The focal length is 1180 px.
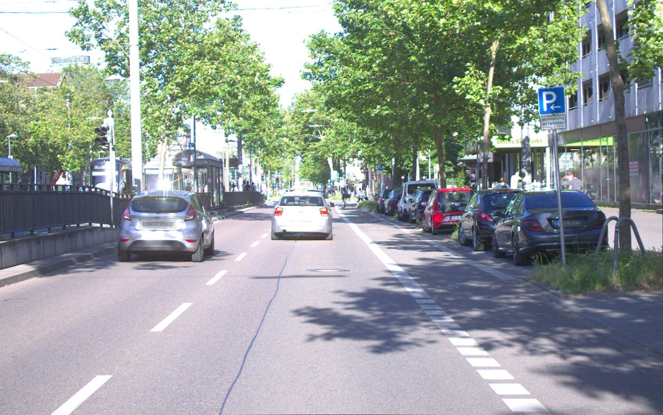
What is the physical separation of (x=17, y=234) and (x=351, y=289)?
682cm

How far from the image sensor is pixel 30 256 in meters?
20.8

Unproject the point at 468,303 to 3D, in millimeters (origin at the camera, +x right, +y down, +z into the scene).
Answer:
(1839, 1306, 15615)

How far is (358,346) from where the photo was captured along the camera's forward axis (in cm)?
1120

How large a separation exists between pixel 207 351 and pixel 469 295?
6.74 metres

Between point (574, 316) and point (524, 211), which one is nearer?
point (574, 316)

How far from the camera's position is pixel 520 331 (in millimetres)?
12538

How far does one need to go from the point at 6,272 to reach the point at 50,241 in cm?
436

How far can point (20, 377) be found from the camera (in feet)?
29.6

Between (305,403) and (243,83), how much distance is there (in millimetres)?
37659

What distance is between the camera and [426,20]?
32.2 metres

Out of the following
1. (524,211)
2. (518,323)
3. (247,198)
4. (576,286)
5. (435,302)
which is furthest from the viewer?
(247,198)

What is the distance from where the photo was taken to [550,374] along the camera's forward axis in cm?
965

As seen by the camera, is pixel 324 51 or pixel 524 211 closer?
pixel 524 211

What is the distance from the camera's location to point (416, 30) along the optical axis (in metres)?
38.5

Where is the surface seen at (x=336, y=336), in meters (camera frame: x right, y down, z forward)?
(0.07, 1.34, 11.97)

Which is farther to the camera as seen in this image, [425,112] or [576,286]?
[425,112]

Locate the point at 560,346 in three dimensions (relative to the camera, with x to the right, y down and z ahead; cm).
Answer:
(224, 137, 1143)

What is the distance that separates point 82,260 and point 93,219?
4.27 metres

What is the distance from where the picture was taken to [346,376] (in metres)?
9.32

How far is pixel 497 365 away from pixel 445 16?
2219cm

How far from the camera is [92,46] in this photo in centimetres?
4597

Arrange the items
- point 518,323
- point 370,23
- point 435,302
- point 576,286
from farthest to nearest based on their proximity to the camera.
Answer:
point 370,23 → point 576,286 → point 435,302 → point 518,323
